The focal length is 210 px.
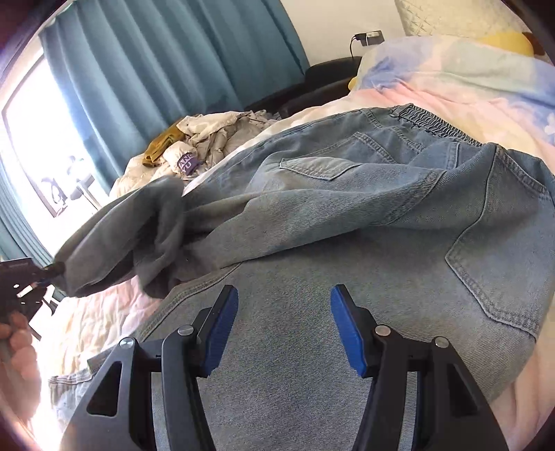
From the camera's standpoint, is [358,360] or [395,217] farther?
[395,217]

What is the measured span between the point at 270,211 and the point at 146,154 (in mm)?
956

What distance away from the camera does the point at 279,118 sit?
1176mm

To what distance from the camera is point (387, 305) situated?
0.135 meters

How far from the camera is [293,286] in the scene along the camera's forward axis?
178mm

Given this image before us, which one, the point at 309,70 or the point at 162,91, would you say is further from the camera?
the point at 309,70

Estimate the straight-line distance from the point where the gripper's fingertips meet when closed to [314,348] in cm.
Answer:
5.1

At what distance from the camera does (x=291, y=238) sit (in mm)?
191

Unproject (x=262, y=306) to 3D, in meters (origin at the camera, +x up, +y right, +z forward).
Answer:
(-0.063, -0.017, 0.176)

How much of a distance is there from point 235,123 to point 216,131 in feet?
0.359

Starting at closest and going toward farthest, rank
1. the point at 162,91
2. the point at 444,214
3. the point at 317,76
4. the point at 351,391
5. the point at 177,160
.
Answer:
the point at 351,391 → the point at 444,214 → the point at 177,160 → the point at 162,91 → the point at 317,76

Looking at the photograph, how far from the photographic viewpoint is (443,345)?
0.191 ft

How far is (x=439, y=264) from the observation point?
0.138 m

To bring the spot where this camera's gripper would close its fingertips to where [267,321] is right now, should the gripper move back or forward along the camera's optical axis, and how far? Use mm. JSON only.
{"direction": "forward", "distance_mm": 35}

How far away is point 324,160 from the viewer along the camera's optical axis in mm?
223

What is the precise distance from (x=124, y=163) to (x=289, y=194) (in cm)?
138.5

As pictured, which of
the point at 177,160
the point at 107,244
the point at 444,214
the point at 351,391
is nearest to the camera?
the point at 351,391

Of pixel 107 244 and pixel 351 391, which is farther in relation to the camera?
pixel 107 244

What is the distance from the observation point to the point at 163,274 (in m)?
0.241

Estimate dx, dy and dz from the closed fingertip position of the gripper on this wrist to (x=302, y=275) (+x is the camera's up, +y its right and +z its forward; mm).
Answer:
(0, 17, 53)

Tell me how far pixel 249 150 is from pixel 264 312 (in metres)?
0.281

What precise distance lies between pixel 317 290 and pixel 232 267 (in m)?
0.101

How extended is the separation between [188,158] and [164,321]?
769 mm

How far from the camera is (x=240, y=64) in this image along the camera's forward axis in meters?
1.090

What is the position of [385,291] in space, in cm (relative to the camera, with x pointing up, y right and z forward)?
(-4.4, 7.8, 14.3)

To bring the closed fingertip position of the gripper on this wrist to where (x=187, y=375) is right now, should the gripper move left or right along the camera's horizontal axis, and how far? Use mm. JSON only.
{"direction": "left", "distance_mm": 32}

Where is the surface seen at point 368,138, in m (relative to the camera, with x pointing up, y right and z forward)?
(0.143, 0.129, 0.277)
